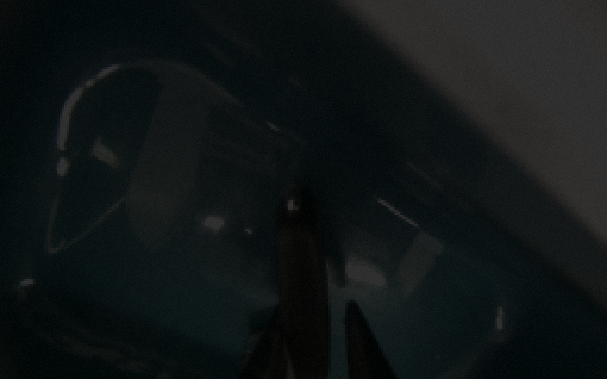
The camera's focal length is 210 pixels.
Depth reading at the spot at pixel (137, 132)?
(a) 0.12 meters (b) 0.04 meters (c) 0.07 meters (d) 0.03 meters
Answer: c
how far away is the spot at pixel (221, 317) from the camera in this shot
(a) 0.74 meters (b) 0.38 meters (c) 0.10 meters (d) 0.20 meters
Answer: c
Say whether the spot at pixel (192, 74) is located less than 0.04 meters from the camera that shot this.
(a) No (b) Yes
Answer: a
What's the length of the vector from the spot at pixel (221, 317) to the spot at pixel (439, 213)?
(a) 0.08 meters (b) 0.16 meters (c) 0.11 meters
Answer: c
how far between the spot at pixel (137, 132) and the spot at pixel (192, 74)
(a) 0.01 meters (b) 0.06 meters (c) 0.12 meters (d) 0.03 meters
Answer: d
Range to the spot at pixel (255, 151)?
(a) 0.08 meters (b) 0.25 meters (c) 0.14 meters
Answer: a
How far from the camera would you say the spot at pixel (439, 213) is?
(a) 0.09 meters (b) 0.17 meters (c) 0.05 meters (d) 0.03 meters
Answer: a
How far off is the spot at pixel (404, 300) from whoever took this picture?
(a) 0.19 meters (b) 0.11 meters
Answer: b
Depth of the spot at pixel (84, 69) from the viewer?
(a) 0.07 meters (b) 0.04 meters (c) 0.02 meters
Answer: a
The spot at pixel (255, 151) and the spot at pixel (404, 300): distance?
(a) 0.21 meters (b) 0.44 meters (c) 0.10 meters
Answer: c
